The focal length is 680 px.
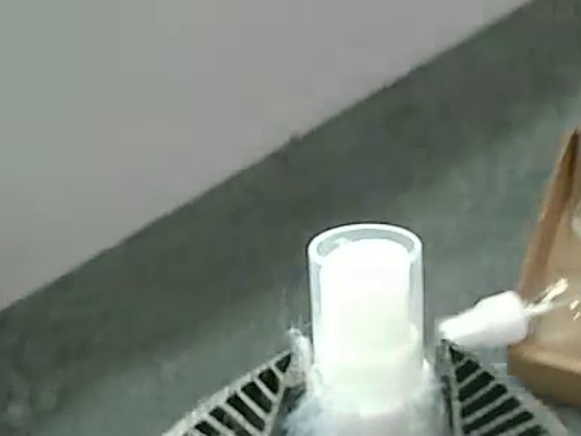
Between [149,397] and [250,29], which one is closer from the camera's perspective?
[149,397]

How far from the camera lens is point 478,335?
0.316 metres

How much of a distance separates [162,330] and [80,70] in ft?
0.540

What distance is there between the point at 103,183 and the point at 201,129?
0.247 feet

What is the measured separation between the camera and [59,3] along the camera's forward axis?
0.391m

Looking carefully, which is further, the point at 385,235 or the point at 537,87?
the point at 537,87

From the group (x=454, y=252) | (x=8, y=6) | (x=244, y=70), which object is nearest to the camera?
(x=8, y=6)

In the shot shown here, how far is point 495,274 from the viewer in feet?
1.311

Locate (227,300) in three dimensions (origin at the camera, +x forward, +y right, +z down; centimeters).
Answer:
(44.1, -4.1, 5.3)

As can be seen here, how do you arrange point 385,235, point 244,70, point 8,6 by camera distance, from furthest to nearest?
point 244,70 > point 8,6 > point 385,235

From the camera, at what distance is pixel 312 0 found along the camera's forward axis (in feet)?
1.504

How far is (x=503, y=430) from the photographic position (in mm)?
92

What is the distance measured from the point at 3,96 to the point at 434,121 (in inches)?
10.89

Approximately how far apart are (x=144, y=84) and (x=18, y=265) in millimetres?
153

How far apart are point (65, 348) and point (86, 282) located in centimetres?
5.2

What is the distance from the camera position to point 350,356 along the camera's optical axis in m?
0.109

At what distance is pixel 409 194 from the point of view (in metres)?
0.454

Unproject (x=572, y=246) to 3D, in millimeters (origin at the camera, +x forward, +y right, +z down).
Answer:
(396, 168, 16)

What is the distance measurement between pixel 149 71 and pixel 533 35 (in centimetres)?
28.3

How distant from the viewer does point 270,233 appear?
46.5 cm

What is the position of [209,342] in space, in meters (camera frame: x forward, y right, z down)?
(0.425, -0.050, 0.078)

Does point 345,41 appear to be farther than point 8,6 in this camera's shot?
Yes

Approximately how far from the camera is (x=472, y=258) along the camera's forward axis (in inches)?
16.17
